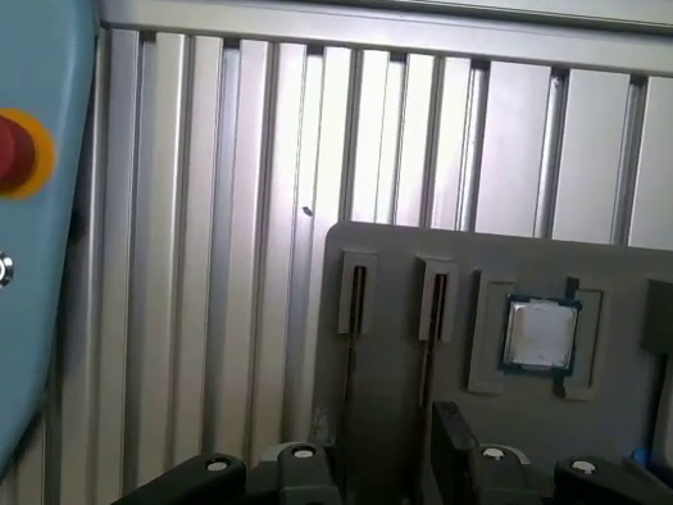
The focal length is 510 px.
**what's the real distance the desk seen at <221, 157> to the point at <45, 54>
A: 81 millimetres
B: 206 millimetres
C: 129 millimetres
D: 51 millimetres**
A

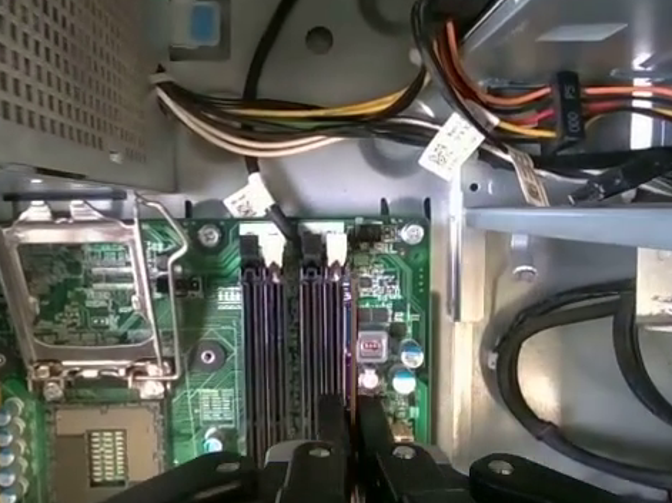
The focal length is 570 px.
**what's the real distance the CPU socket seen at <82, 289> to the point at <64, 215>
A: 37 millimetres
B: 25 millimetres**
A

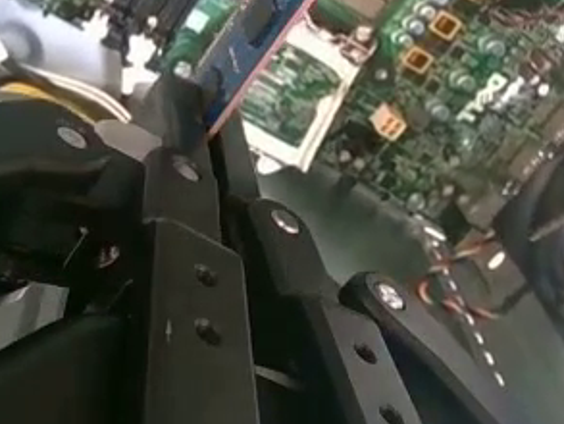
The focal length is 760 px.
**what's the real distance the point at <358, 390> to the point at <333, 405>**
3 millimetres

